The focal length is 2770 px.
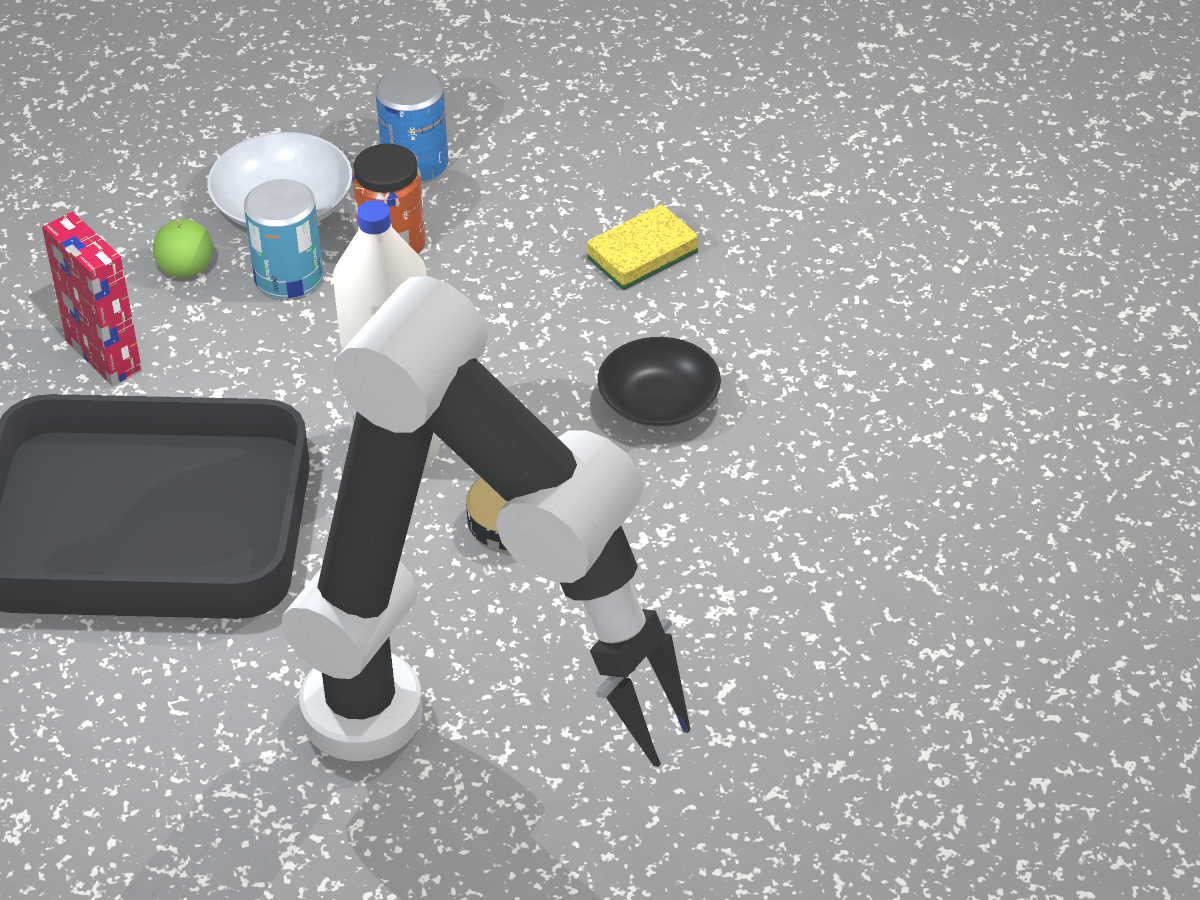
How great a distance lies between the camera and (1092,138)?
3100 mm

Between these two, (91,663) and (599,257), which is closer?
(91,663)

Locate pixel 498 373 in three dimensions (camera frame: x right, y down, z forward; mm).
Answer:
(-104, -79, 2852)

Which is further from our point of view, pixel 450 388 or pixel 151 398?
pixel 151 398

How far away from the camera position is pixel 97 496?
8.973 feet

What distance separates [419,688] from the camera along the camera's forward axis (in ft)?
8.277

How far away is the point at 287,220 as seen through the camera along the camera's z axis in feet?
9.374

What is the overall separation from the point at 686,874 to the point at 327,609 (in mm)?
389

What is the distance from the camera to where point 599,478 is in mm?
2189

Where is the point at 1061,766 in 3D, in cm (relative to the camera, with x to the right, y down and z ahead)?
(41.5, 28.4, 249.1)

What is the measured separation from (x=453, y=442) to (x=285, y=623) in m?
0.340

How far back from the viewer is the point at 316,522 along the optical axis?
8.894 ft

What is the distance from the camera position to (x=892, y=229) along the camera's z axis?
9.837 ft

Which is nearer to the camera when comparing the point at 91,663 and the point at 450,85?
the point at 91,663

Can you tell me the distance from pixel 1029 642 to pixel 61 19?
142.4 cm

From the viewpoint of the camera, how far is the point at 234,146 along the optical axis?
3.053 meters

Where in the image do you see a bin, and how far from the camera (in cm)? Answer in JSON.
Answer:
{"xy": [149, 505], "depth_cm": 272.6}

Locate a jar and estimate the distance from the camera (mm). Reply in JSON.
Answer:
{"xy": [392, 186], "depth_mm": 2890}

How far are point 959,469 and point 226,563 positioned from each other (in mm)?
726
